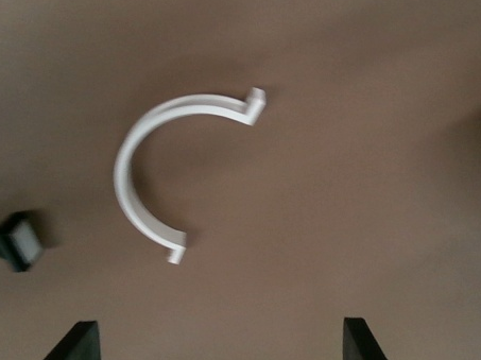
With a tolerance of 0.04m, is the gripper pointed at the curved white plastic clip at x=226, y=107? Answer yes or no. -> No
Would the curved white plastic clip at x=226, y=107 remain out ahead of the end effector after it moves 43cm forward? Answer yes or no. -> No
